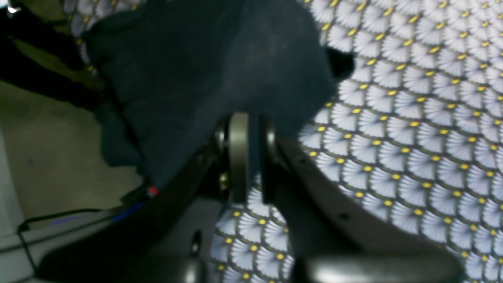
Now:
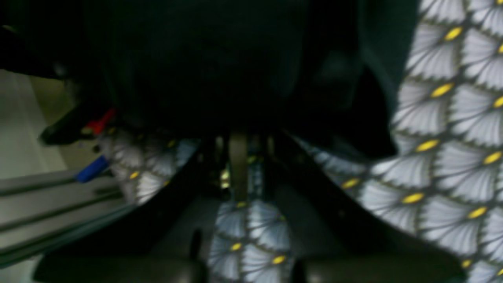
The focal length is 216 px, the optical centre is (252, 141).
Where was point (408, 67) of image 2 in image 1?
[342, 176]
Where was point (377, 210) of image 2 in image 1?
hidden
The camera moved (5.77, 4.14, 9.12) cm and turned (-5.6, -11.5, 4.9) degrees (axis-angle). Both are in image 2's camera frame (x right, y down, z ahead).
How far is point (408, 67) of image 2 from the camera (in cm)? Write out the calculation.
In image 1: (342, 176)
Lens distortion: small
Corrected for the turn = (342, 176) rotated by (5.6, 11.5, -4.9) degrees = (399, 147)
Disparity in y = 147 - 67 = 80 px
Pixels from centre = 147 - 141 = 6 px
Depth = (focal length × move down - pixels from centre × move ahead) / disparity = (216 × 4.14 - 6 × 9.12) / 80 = (894.24 - 54.72) / 80 = 839.52 / 80 = 10.5 cm
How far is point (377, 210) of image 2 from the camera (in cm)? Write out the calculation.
In image 1: hidden, so can't triangulate
Estimated depth ≈ 11.2 cm
